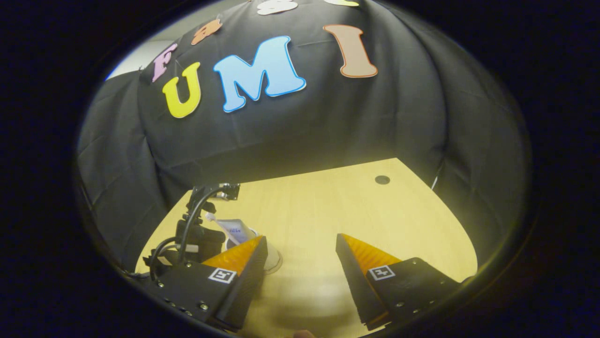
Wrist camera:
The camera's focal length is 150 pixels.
What depth would a depth sensor at the camera report for the wooden desktop seen at x=327, y=206, in mm?
478 millimeters
Compute the depth of point x=254, y=96 in camera coordinates. Measure in mm.
509 millimeters
distance from camera to point x=200, y=180, in mm?
771 millimeters
Which is nearer in depth, point x=419, y=142 or point x=321, y=82?
point x=321, y=82
Tell me which of point x=357, y=214 and point x=334, y=90 sits nearer to the lens.
point x=357, y=214
